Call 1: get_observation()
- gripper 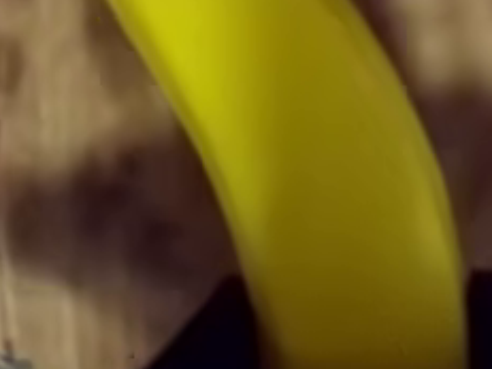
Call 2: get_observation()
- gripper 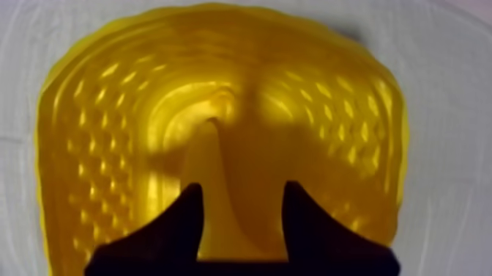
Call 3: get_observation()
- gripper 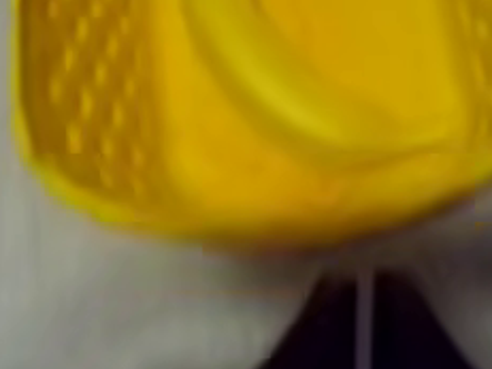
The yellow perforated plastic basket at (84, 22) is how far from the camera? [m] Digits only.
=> 0.294
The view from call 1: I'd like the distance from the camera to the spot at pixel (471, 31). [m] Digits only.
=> 0.186
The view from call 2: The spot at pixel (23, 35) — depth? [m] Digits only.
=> 0.191
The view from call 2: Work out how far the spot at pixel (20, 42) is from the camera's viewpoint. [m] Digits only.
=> 0.191
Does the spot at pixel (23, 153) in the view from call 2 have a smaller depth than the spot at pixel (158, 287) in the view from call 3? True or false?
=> True.
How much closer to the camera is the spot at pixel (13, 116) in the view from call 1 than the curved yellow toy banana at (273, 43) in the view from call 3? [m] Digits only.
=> 0.138
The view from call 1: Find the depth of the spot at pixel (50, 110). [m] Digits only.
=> 0.195
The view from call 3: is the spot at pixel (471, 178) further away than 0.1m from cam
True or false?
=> True.
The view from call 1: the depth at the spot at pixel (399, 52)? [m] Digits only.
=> 0.188
